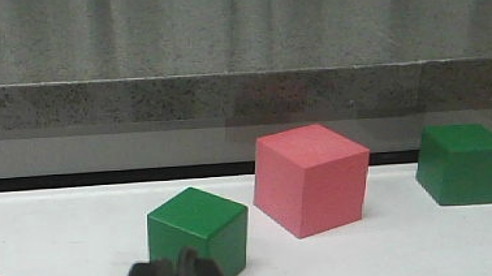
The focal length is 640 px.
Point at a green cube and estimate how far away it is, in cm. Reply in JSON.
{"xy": [195, 219], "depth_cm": 40.5}
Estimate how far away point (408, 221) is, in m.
0.484
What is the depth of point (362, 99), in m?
0.534
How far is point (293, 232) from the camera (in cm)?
46.8
